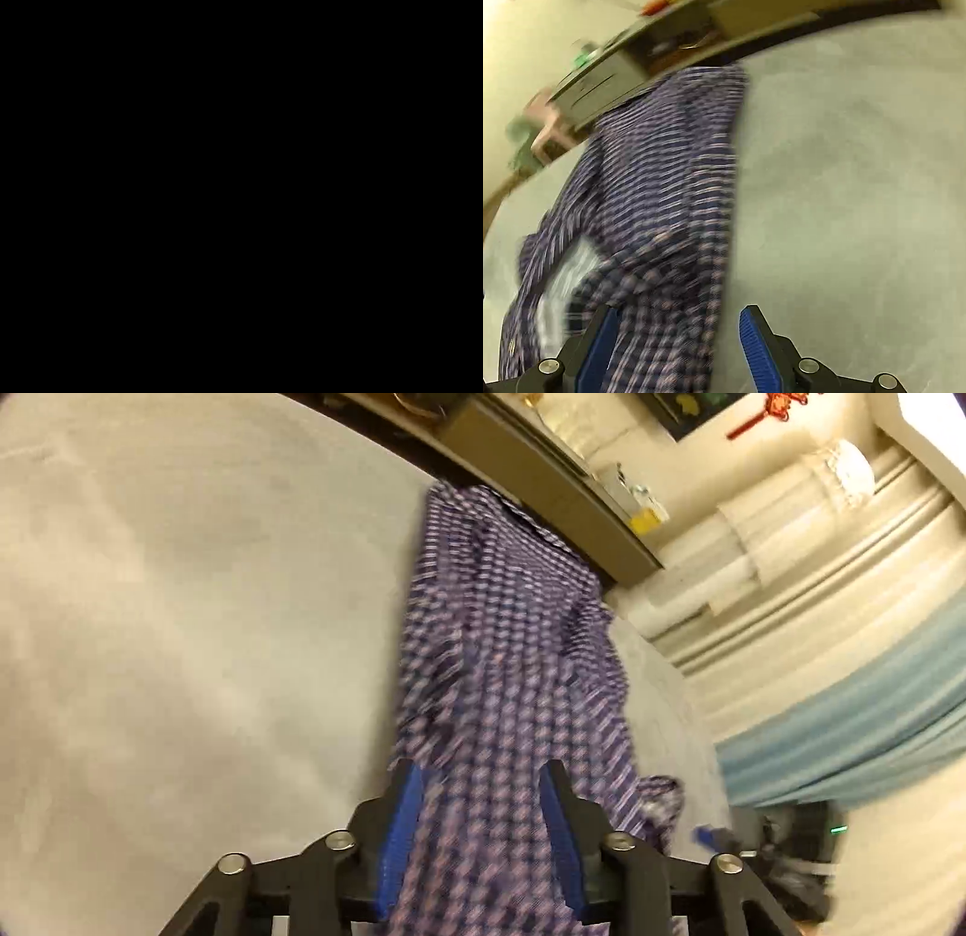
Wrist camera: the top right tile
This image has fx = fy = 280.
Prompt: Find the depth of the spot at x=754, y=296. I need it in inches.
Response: about 8.2 inches

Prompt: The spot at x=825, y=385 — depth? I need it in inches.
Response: about 2.5 inches

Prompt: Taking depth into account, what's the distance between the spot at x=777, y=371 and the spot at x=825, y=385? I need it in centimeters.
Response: about 1.6 centimeters

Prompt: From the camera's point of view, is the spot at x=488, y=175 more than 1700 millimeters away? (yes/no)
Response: yes

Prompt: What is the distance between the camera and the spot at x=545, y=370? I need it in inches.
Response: about 2.2 inches

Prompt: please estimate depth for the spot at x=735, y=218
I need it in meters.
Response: about 0.268 meters

